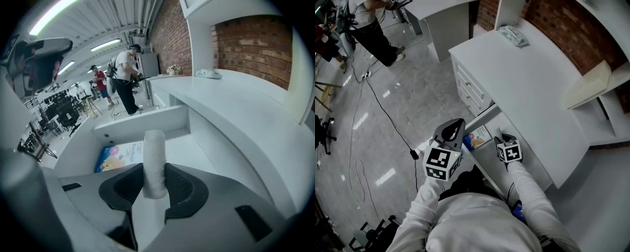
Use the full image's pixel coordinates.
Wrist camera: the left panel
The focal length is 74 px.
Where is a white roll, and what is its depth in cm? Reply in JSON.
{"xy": [154, 162], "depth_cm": 9.7}
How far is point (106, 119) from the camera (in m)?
1.836
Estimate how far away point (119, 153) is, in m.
0.177
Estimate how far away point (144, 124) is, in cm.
20.0
